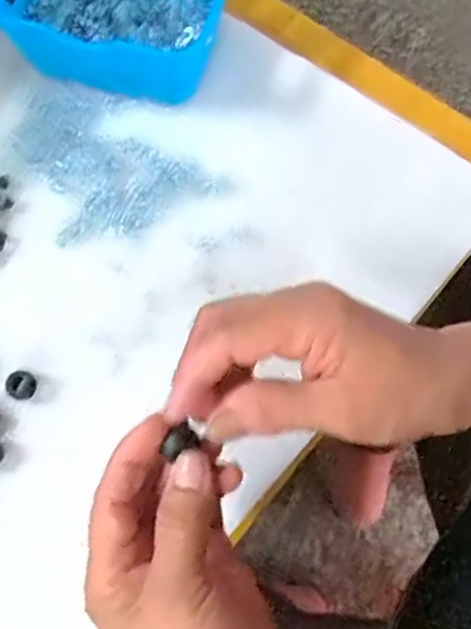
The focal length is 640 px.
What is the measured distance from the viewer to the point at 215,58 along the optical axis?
16.60 inches

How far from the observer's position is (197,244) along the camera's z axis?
413mm

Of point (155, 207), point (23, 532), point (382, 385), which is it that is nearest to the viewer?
point (382, 385)

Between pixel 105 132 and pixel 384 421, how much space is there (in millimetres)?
288

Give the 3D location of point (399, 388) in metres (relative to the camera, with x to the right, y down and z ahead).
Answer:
(0.067, 0.030, 0.266)

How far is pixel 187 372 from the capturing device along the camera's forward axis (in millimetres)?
264

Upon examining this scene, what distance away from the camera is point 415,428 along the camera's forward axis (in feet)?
0.898

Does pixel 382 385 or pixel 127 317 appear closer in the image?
pixel 382 385

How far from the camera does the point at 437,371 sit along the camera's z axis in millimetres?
269

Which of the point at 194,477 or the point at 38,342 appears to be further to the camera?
the point at 38,342

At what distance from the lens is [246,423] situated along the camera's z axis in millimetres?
269

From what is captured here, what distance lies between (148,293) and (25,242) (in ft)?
0.295

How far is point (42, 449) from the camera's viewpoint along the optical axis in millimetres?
375

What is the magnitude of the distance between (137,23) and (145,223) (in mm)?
152

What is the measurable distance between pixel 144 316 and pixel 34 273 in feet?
0.254

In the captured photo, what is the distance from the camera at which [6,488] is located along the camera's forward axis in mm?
366

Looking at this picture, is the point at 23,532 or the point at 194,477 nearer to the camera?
the point at 194,477

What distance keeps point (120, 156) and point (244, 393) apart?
227mm

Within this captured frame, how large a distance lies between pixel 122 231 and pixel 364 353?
0.209 meters

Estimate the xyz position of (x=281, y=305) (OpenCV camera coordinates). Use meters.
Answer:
(0.019, -0.004, 0.269)

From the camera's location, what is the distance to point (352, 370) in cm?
26.1

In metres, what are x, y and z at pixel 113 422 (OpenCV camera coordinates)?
(-0.071, 0.063, 0.379)

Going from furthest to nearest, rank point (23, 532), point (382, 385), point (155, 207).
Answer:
point (155, 207) → point (23, 532) → point (382, 385)
